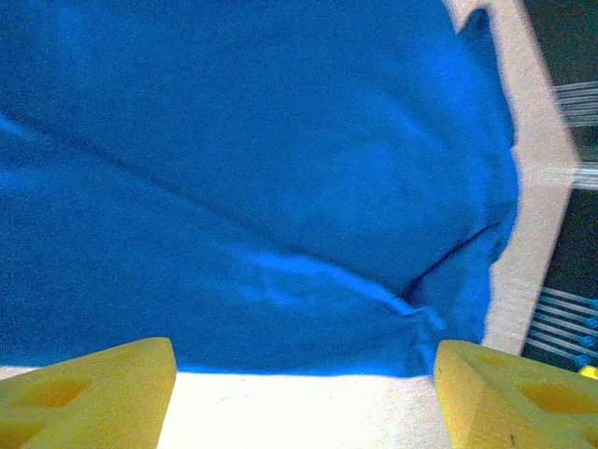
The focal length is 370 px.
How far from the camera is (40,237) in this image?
0.17 metres

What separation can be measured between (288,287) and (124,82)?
0.568 feet

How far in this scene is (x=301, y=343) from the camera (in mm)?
297

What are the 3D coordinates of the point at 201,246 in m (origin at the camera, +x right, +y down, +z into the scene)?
(-0.061, 0.014, 0.226)

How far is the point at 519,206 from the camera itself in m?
0.57

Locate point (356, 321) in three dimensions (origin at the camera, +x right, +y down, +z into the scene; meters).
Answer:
(0.054, 0.091, 0.339)

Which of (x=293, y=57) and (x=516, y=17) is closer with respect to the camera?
(x=293, y=57)

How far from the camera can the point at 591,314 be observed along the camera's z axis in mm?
677

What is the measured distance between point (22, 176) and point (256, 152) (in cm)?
12.7

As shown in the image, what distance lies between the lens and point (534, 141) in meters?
0.57

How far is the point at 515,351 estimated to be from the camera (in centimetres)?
68.3

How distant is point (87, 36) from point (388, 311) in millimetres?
327

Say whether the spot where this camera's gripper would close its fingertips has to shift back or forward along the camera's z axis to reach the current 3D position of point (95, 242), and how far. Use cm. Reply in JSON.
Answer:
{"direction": "forward", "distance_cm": 9.4}

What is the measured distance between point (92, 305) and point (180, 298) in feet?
0.16

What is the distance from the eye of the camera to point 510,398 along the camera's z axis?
6.3 cm

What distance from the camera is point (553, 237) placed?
714 mm

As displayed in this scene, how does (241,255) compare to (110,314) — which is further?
(241,255)

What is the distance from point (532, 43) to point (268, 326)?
52.4 cm

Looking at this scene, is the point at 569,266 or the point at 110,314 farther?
the point at 569,266

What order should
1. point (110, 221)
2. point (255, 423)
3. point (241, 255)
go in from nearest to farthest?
point (110, 221) < point (241, 255) < point (255, 423)

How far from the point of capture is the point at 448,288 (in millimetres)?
437

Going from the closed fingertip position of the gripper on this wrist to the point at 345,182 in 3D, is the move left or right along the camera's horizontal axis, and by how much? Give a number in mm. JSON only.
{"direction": "right", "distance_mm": 37}

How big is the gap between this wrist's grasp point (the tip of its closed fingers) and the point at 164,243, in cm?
14.4

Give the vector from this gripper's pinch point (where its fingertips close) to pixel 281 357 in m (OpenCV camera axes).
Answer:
(-0.015, 0.071, 0.192)

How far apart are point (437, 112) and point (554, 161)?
1.360ft

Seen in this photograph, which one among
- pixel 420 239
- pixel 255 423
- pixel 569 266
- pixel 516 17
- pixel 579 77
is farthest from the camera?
pixel 569 266

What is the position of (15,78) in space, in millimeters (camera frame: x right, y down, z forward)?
(-123, -63, 156)
